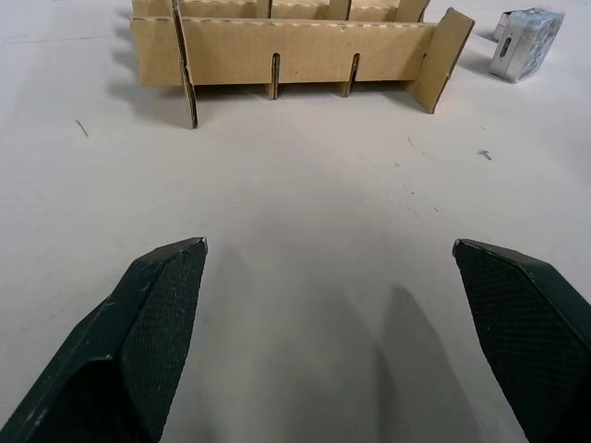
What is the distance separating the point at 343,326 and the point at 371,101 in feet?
0.502

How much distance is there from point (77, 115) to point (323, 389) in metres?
0.161

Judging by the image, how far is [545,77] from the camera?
0.278m

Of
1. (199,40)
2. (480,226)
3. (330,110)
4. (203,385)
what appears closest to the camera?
(203,385)

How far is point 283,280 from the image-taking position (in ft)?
0.370

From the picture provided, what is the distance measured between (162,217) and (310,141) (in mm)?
80

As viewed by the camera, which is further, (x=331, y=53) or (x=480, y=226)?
(x=331, y=53)

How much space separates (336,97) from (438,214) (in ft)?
0.339

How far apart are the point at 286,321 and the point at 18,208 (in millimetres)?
99

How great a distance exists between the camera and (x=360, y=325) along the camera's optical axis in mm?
104

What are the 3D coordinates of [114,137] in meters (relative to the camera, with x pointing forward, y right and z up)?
(0.158, -0.079, 0.038)

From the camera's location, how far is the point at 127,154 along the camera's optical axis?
150 mm

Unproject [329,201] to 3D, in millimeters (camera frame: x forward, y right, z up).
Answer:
(142, 13, 9)

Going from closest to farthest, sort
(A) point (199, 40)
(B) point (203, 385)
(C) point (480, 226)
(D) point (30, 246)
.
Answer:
(B) point (203, 385) < (D) point (30, 246) < (C) point (480, 226) < (A) point (199, 40)

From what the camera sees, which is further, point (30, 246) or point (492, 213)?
point (492, 213)

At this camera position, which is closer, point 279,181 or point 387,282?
point 387,282

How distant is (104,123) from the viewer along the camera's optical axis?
0.165 m

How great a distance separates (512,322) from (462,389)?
28mm

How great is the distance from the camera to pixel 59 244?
0.114 m

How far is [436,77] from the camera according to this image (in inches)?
7.90

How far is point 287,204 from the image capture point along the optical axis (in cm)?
13.8

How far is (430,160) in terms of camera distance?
0.174m

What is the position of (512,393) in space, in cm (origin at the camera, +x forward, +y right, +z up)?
(7.5, 4.5, -3.5)
